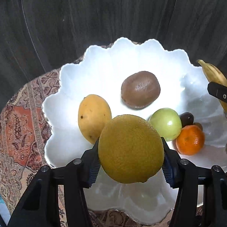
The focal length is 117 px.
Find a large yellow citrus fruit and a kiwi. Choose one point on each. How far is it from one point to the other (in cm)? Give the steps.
Large yellow citrus fruit: at (130, 148), depth ~ 7.4 cm
Kiwi: at (140, 89), depth ~ 16.3 cm
Offset across the image ~ 5.6 cm
Depth offset = 16.3 - 7.4 = 8.9 cm
Straight-line distance = sqrt(offset across the image**2 + depth offset**2) = sqrt(5.6**2 + 8.9**2) = 10.5 cm
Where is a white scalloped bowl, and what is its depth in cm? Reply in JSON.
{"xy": [98, 60], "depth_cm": 18.6}
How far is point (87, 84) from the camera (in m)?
0.179
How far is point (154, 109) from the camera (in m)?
0.201
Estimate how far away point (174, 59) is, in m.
0.208
